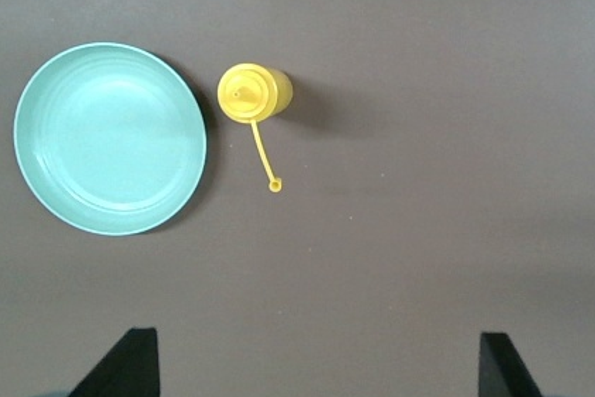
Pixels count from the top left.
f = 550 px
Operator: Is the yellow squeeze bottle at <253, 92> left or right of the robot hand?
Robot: left
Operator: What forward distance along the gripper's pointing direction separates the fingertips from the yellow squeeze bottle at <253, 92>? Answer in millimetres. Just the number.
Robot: 269
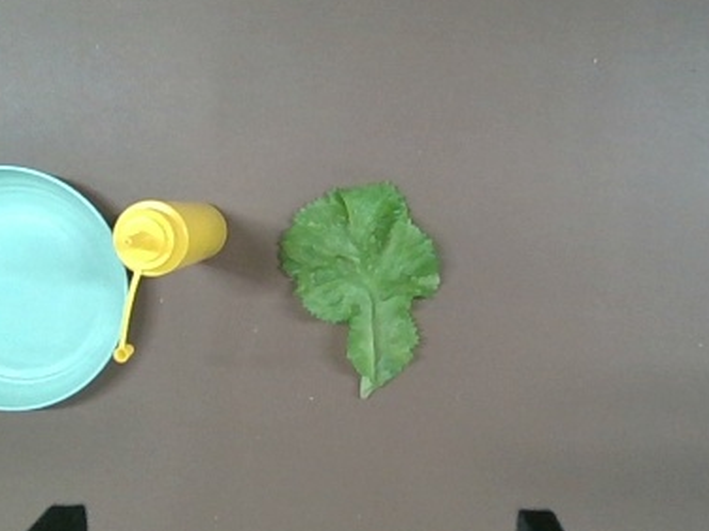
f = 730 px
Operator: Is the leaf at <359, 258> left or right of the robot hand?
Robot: right
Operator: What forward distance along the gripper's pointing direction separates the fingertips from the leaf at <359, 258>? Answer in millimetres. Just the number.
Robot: 422
